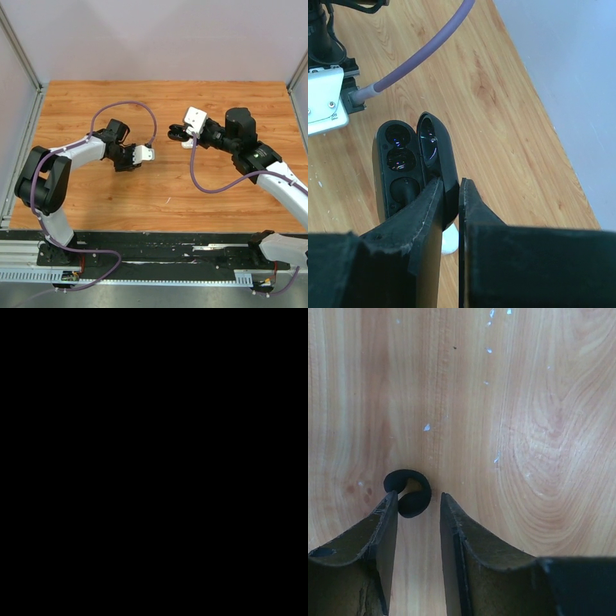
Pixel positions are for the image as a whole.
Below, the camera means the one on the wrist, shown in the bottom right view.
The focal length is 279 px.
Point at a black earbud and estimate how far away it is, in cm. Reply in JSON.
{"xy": [414, 506], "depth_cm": 15.3}
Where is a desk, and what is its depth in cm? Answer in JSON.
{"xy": [563, 436], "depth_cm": 13.8}
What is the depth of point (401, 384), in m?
0.141
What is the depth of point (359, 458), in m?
0.157
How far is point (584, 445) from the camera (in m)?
0.138
